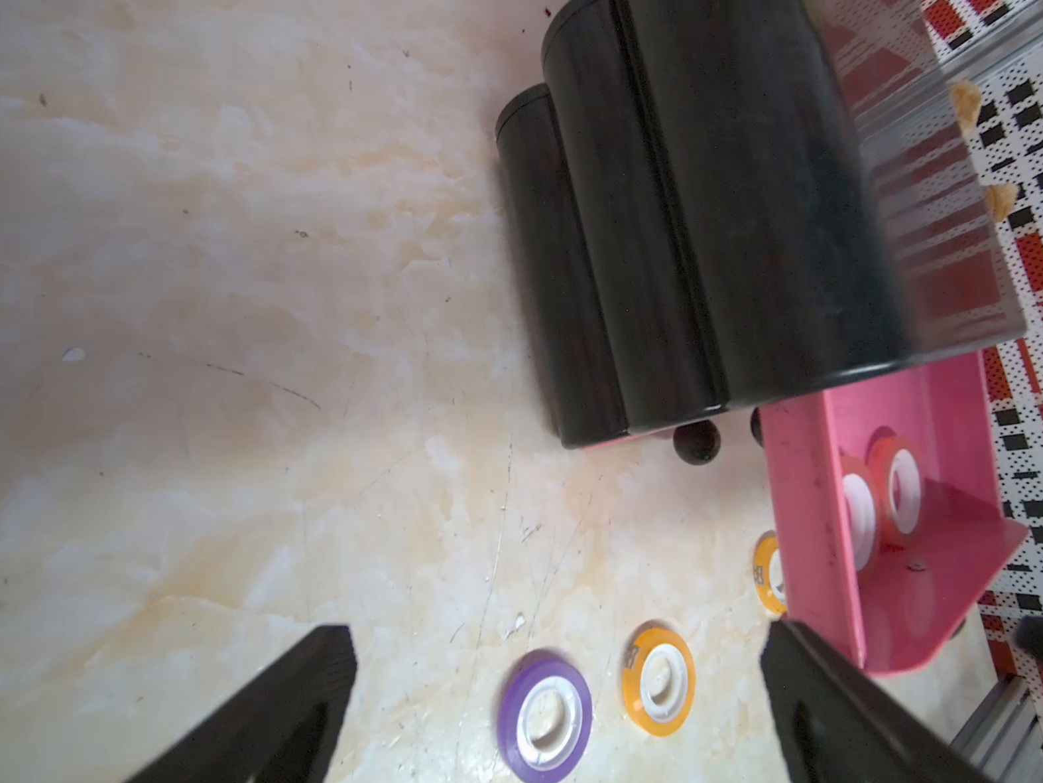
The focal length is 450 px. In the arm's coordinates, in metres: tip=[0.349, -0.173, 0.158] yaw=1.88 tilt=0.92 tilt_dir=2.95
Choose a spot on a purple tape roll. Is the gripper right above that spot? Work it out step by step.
Purple tape roll: pixel (544, 756)
Spot straight below the gripper: (393, 588)
Error right in the image ≈ 0.083 m
Error up in the image ≈ -0.079 m
Image right, in the arm's axes = (cos(yaw), sin(yaw)) = (cos(1.88), sin(1.88)) = (-0.304, 0.953)
Image up, in the arm's axes = (-sin(yaw), cos(yaw)) = (-0.953, -0.304)
Move = error right · image right + error up · image up = 0.083 · (-0.304, 0.953) + (-0.079) · (-0.953, -0.304) = (0.050, 0.103) m
New position = tip + move = (0.349, -0.173) + (0.050, 0.103) = (0.399, -0.070) m
Distance to move = √(0.050² + 0.103²) = 0.114 m
Lined up (within 0.02 m)? 0.114 ≥ 0.02, so no
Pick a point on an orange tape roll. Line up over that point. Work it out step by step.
Orange tape roll: pixel (658, 678)
Spot straight below the gripper: (393, 588)
Error right in the image ≈ 0.168 m
Error up in the image ≈ -0.058 m
Image right, in the arm's axes = (cos(yaw), sin(yaw)) = (cos(1.88), sin(1.88)) = (-0.304, 0.953)
Image up, in the arm's axes = (-sin(yaw), cos(yaw)) = (-0.953, -0.304)
Move = error right · image right + error up · image up = 0.168 · (-0.304, 0.953) + (-0.058) · (-0.953, -0.304) = (0.004, 0.178) m
New position = tip + move = (0.349, -0.173) + (0.004, 0.178) = (0.353, 0.005) m
Distance to move = √(0.004² + 0.178²) = 0.178 m
Lined up to begin with (within 0.02 m)? 0.178 ≥ 0.02, so no
